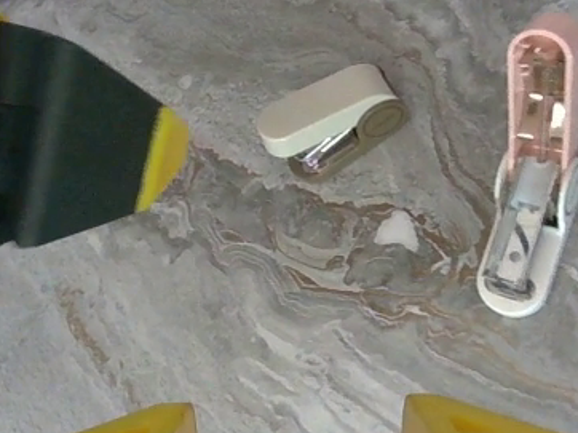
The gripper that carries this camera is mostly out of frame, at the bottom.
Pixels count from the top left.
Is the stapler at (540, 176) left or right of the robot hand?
For the stapler at (540, 176), it's right.
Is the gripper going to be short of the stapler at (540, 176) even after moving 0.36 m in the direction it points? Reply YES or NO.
NO
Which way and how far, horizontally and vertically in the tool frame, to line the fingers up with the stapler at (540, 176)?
It's 0.095 m right and 0.024 m down.
